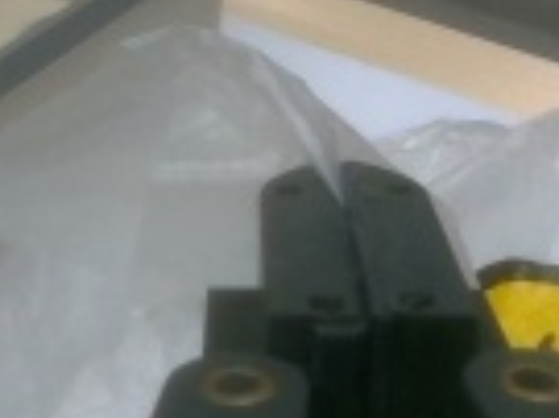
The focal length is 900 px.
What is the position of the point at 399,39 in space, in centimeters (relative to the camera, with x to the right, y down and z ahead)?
(7.0, -10.0, 52.6)

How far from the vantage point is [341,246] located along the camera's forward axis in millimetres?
95

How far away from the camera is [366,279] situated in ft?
0.286

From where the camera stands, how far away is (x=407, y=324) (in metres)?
0.080

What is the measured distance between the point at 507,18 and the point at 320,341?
1960 millimetres

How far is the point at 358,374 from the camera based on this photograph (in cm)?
8.1

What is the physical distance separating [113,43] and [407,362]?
290mm

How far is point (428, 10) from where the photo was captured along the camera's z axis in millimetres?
1938

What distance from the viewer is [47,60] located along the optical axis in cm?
31.2

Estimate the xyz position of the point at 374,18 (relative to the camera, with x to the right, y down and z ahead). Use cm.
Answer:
(5.7, -11.5, 54.0)

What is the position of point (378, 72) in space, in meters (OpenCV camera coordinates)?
(0.050, -0.070, 0.459)

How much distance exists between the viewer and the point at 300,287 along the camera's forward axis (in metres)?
0.087

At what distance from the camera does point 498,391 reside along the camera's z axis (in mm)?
70

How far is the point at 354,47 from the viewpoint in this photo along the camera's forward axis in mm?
513
